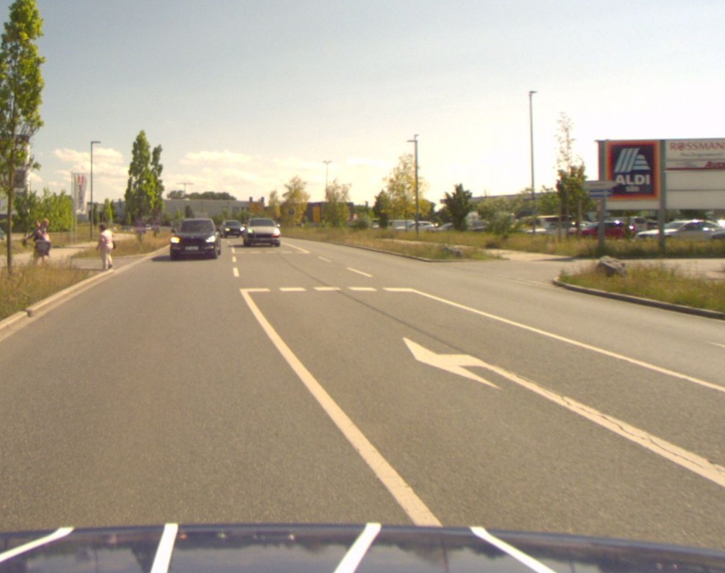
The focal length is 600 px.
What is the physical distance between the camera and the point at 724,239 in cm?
3279

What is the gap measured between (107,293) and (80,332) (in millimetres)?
4812

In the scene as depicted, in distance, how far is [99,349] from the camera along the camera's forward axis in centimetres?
723

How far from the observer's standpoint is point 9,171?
11596 mm

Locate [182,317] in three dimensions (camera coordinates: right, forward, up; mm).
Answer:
(-3082, 9967, -569)

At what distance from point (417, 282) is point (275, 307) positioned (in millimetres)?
6452

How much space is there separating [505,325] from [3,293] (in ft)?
27.9

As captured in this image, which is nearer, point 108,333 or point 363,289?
point 108,333

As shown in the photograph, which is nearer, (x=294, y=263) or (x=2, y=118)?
(x=2, y=118)

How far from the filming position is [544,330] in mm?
10368

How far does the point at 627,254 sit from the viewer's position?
2670 cm

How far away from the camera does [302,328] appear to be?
923 cm

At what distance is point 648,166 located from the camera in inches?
1097

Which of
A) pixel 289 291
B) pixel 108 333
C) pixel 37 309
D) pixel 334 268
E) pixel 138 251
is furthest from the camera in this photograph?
pixel 138 251

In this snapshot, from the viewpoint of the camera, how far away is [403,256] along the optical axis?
2751cm

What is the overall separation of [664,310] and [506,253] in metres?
18.1

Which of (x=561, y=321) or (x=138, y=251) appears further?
(x=138, y=251)

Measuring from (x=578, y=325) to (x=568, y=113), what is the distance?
2390 cm

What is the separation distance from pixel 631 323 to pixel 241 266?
12.2 meters

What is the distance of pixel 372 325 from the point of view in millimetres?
9634

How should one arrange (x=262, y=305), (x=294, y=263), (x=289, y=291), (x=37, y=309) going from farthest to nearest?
(x=294, y=263)
(x=289, y=291)
(x=262, y=305)
(x=37, y=309)

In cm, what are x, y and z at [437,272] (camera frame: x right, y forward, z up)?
(206, 2083, 49)

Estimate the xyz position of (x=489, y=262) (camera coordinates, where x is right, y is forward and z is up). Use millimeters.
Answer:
(4241, 24666, 940)
